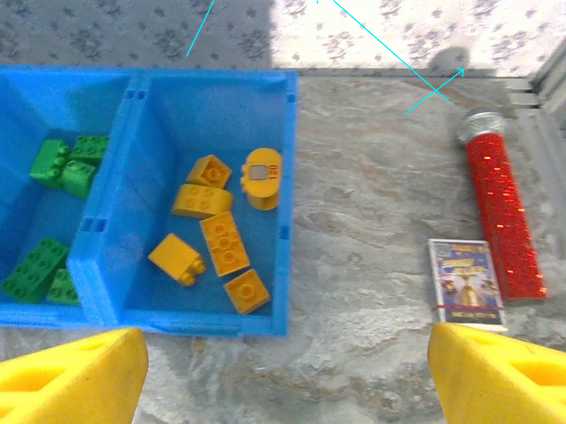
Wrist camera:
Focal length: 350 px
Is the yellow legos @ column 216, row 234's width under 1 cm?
nope
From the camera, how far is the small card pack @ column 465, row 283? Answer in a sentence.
The small card pack @ column 465, row 283 is at a depth of 33.5 cm.
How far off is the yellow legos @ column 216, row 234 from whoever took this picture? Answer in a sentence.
The yellow legos @ column 216, row 234 lies at roughly 35.0 cm from the camera.
